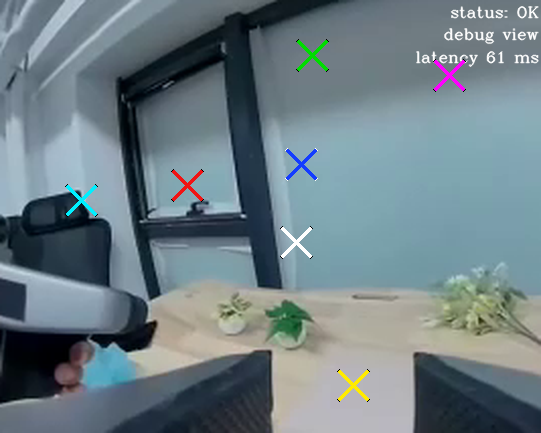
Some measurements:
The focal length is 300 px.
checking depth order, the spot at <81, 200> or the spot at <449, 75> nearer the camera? The spot at <449, 75>
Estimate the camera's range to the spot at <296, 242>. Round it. 129 centimetres
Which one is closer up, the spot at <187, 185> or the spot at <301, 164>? The spot at <301, 164>
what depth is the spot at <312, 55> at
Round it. 110 centimetres
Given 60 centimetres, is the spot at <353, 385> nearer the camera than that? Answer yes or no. Yes
